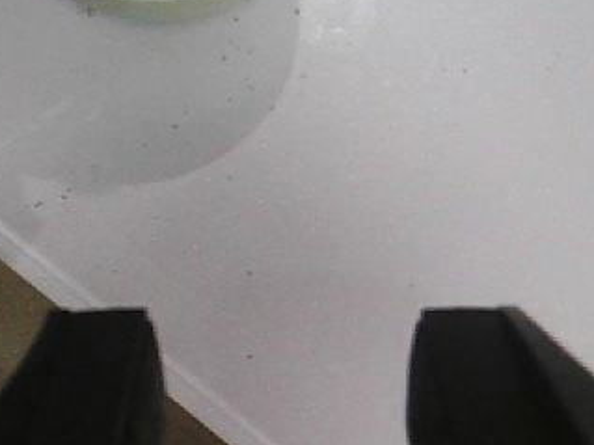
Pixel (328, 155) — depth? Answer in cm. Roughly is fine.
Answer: approximately 35 cm
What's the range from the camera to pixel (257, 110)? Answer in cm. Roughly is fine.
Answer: approximately 35 cm
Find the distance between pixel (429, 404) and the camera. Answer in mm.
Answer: approximately 104 mm
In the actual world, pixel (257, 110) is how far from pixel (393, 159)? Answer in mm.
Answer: approximately 55 mm
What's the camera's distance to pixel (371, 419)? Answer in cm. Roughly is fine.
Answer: approximately 33 cm
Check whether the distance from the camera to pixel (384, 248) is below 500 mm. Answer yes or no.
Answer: yes
